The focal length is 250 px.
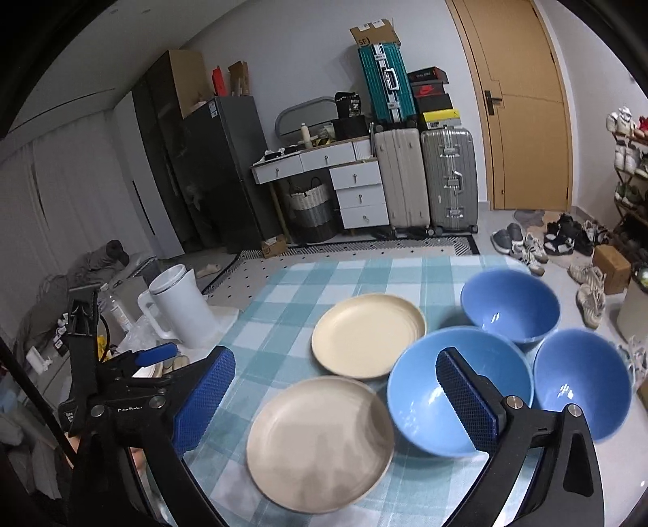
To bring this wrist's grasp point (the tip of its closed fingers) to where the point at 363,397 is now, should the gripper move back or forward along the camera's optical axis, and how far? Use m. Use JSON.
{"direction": "forward", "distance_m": 0.198}

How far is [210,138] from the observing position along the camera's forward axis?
1837 millimetres

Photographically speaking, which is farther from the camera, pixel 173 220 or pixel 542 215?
pixel 173 220

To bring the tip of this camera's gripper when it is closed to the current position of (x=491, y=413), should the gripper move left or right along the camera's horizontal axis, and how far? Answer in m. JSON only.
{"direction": "right", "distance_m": 0.049}

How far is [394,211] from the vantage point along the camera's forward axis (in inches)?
74.28

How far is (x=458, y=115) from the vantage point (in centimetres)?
139.4

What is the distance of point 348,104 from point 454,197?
105.9cm

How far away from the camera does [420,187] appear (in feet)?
5.585

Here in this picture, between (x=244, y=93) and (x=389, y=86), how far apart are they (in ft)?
5.107

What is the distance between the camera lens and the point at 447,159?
4.920 ft

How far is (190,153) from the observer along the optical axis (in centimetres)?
199.1

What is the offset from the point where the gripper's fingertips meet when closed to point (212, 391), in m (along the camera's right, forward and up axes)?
(-0.051, -0.045, -0.009)

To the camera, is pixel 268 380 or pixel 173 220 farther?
pixel 173 220

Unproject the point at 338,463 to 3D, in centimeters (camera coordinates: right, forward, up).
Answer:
(0.4, 26.0, -24.4)

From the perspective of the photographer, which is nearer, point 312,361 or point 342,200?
point 312,361

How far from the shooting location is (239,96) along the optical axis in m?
1.825

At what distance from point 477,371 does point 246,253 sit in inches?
96.36

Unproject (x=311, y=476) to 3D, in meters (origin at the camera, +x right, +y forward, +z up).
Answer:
(-0.032, 0.247, -0.261)

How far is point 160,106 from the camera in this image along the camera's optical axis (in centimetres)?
173.6

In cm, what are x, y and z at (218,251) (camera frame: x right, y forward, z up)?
(-139.4, 270.8, 30.8)

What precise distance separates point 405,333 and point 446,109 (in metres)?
1.818

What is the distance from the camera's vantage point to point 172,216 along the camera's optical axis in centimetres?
263.3

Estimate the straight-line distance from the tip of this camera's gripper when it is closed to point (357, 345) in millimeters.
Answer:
353

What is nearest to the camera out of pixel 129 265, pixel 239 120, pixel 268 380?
pixel 268 380

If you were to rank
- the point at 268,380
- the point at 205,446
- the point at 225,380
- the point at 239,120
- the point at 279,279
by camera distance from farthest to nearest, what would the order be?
the point at 239,120 → the point at 279,279 → the point at 268,380 → the point at 205,446 → the point at 225,380

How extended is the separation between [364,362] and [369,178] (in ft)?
5.456

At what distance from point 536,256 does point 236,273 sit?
7.722 feet
